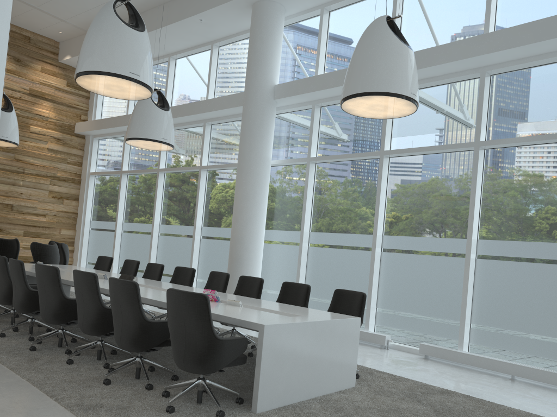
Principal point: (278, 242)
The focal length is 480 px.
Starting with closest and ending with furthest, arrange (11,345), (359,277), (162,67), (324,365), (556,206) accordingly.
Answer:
(324,365)
(11,345)
(556,206)
(359,277)
(162,67)

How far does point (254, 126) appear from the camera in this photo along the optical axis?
9.17m

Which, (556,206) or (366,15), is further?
(366,15)

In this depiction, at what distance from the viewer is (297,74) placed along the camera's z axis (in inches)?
382

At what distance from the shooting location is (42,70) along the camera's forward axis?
1328 centimetres

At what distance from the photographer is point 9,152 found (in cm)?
1277

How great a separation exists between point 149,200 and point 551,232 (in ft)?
30.9

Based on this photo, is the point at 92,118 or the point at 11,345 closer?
the point at 11,345

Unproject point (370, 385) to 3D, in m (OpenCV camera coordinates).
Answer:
(0.98, 1.54, 5.16)

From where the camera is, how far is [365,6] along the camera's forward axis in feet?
28.6

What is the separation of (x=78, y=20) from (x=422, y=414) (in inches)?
483

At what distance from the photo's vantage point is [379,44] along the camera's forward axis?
5.17 meters

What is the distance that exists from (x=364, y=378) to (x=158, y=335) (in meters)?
2.43

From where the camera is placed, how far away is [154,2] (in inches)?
427

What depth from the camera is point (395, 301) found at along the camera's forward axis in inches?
308

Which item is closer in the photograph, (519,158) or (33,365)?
(33,365)

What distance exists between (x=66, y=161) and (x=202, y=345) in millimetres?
11875

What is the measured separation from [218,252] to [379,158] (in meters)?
4.41

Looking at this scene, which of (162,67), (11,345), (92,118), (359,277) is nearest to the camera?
(11,345)

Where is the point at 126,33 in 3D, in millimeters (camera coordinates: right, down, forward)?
(-1683, -2313, 5341)

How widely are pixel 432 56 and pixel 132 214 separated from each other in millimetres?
8756

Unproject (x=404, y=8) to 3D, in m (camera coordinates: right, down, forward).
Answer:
(2.13, -3.95, 8.16)

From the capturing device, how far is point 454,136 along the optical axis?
735 centimetres
